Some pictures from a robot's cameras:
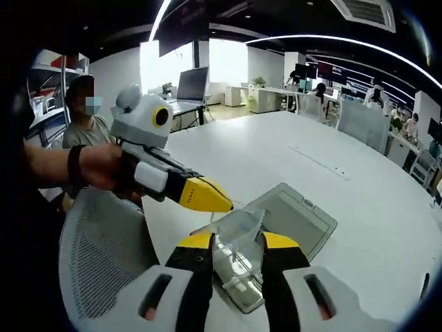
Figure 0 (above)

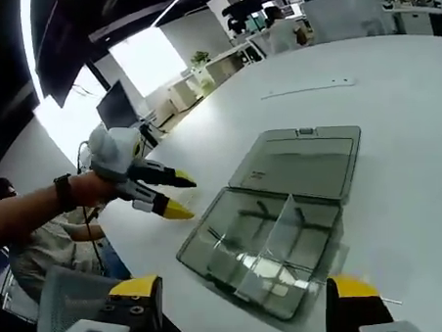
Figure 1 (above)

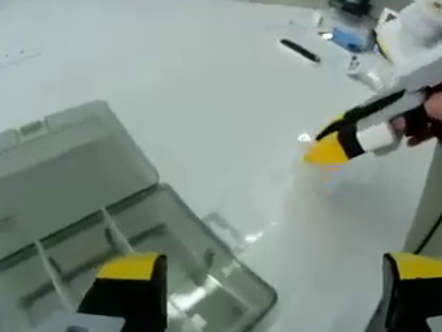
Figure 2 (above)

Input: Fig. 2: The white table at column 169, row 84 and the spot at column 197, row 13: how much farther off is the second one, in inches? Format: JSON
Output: {"result_in": 11.3}
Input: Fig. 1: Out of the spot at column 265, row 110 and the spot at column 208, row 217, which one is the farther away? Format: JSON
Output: {"result": "spot at column 265, row 110"}
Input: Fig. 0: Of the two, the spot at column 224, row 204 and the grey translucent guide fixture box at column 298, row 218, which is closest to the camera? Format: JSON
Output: {"result": "spot at column 224, row 204"}
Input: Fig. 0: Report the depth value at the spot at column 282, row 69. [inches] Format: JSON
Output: {"result_in": 207.4}
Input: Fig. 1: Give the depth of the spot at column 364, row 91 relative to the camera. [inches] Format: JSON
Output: {"result_in": 13.6}
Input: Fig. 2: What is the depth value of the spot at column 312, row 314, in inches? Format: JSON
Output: {"result_in": 7.6}
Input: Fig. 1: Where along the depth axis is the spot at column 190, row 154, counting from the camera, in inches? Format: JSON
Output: {"result_in": 22.3}
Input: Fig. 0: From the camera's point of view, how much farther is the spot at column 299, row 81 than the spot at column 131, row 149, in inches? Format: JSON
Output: {"result_in": 123.1}
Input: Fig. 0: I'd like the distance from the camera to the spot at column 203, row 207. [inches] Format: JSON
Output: {"result_in": 4.9}
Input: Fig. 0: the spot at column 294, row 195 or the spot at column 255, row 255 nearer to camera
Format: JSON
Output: {"result": "spot at column 255, row 255"}
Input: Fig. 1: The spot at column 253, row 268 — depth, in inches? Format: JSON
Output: {"result_in": 6.3}
